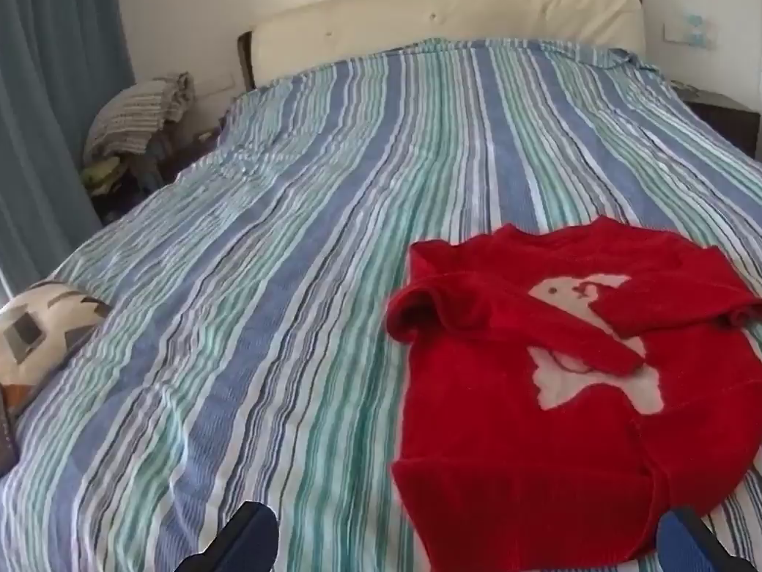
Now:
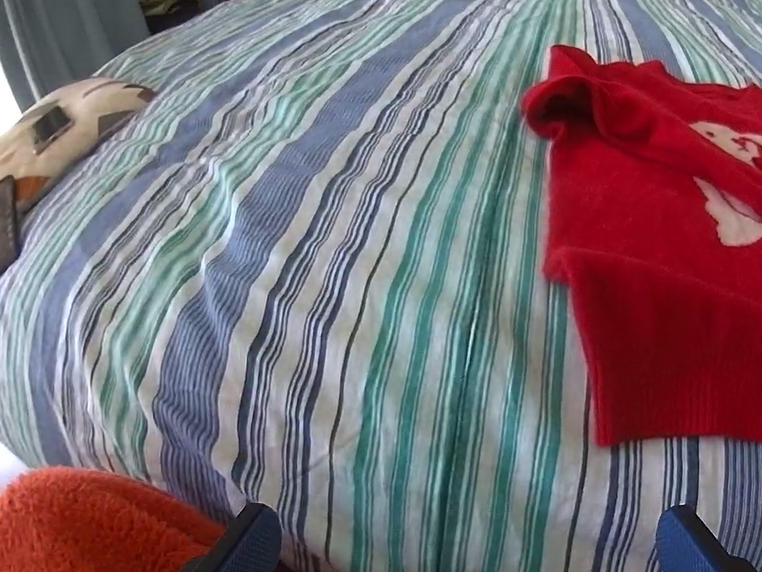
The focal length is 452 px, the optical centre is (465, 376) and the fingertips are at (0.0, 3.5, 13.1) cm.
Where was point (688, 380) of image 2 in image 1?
[497, 538]
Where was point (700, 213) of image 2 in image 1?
[526, 385]
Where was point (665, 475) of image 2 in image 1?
out of view
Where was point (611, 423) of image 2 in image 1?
out of view
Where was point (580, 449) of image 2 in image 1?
out of view
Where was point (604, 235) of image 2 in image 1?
[441, 431]
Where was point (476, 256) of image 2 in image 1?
[351, 467]
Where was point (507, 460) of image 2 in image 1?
out of view
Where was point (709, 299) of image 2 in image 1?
[506, 477]
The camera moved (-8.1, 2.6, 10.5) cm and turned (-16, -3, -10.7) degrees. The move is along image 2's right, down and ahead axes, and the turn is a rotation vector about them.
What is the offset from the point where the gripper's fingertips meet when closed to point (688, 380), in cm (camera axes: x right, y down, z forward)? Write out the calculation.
Match in image 1: (497, 538)
Lens distortion: too large to triangulate
Depth by eye ≈ 19.3 cm
Right of the camera ≈ 10.4 cm
Down from the camera ≈ 0.2 cm
From the fingertips = (right, down, depth) - fingertips = (10.4, 0.2, 19.3) - (0.0, 3.5, 13.1) = (10.4, -3.3, 6.2) cm
Would the fingertips close on that exact spot? no
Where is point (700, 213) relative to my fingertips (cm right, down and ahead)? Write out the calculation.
Match in image 1: (526, 385)
Lens distortion: too large to triangulate
Depth by eye ≈ 26.4 cm
Right of the camera ≈ 16.1 cm
Down from the camera ≈ -11.2 cm
From the fingertips = (right, down, depth) - fingertips = (16.1, -11.2, 26.4) - (0.0, 3.5, 13.1) = (16.1, -14.7, 13.3) cm
Would the fingertips close on that exact spot? no
